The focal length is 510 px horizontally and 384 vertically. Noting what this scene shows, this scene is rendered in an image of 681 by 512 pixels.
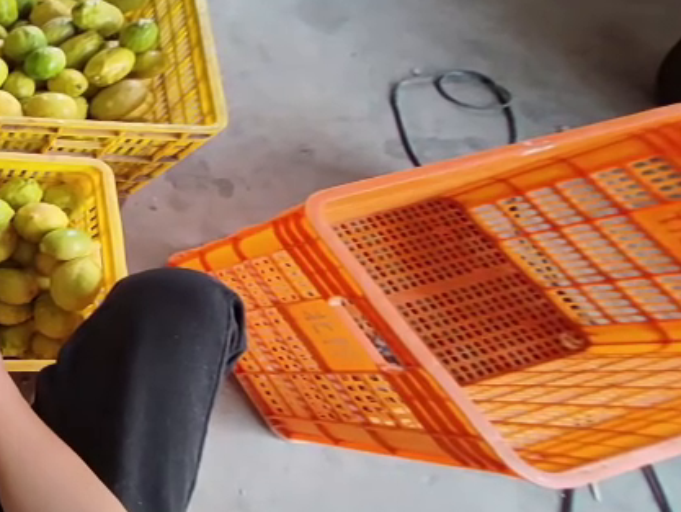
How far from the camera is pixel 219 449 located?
903mm

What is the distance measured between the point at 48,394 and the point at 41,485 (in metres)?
0.122

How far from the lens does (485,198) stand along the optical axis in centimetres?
135.3

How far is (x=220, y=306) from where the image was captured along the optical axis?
495mm

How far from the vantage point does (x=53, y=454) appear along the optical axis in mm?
349

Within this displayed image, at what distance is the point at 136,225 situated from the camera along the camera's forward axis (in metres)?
0.964

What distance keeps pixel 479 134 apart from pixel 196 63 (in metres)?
0.749

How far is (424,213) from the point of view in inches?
51.60

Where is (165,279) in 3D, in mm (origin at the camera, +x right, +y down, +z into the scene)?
(-97, 26, 492)

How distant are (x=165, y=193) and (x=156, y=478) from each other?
0.717 m

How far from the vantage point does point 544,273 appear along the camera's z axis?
1.395m

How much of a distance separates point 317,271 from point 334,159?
22.19 inches

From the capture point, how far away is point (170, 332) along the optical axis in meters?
0.450

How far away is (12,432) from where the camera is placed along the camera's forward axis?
0.359m

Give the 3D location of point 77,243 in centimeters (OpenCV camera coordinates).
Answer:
(-21.4, -2.0, 60.8)

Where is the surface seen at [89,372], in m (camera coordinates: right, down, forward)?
(-0.141, 0.127, 0.430)
